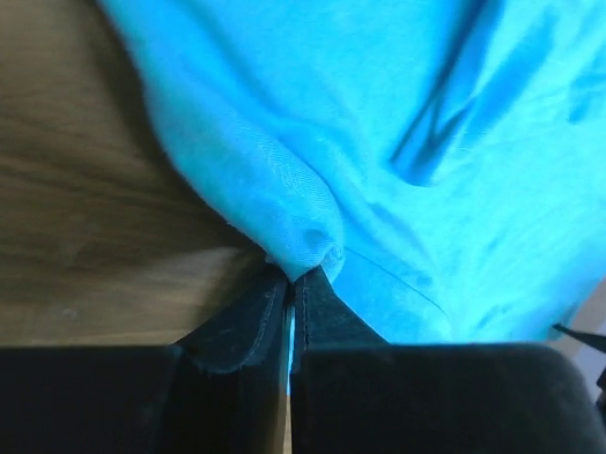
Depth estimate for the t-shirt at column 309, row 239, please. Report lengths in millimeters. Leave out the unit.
139
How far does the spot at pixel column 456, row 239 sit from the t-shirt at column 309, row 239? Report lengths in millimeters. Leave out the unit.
121
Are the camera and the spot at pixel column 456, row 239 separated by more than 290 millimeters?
No
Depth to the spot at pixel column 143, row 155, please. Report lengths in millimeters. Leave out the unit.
114
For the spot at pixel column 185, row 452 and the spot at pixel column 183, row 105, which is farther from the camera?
spot at pixel column 183, row 105
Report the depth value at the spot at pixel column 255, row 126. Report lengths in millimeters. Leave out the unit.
117
